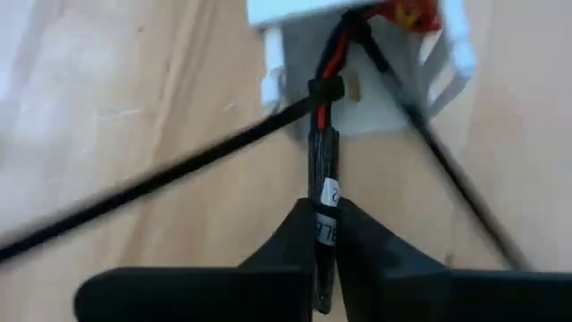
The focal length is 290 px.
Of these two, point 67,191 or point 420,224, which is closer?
point 420,224

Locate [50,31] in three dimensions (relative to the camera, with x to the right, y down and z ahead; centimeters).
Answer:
(-12.8, -7.2, 15.4)

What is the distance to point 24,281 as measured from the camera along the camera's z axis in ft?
0.443

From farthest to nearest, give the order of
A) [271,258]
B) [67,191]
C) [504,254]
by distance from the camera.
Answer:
[67,191], [504,254], [271,258]

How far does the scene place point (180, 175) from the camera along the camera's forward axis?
132 millimetres

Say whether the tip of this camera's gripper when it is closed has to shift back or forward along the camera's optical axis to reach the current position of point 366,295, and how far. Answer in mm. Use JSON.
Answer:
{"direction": "back", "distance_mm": 52}

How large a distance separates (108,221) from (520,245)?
0.173 meters

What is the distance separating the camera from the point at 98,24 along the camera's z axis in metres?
0.150

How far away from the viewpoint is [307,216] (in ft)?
0.288

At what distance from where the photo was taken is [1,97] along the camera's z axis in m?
0.152

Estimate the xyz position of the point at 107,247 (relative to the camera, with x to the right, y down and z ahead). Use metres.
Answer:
(-0.083, 0.038, 0.132)

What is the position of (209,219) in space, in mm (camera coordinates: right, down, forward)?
(-35, 24, 126)

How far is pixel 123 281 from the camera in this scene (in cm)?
3.5

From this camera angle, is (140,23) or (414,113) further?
(140,23)

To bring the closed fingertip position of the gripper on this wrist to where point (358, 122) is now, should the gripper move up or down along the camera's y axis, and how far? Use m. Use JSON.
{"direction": "up", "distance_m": 0.037}

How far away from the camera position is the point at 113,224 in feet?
0.436

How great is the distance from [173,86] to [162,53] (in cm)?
1.9

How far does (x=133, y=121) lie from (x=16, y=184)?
0.226 ft

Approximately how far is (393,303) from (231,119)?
0.106m

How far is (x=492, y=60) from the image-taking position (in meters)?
0.119

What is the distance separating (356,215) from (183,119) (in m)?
0.092

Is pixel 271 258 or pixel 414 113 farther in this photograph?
pixel 414 113

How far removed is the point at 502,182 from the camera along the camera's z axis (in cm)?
11.2

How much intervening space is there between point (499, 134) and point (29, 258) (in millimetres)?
216

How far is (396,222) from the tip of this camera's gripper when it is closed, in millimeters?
34

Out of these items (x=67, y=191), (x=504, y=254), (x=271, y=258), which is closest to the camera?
(x=271, y=258)

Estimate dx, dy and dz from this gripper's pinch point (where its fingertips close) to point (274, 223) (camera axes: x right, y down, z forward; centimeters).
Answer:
(-1.6, 0.5, 1.3)
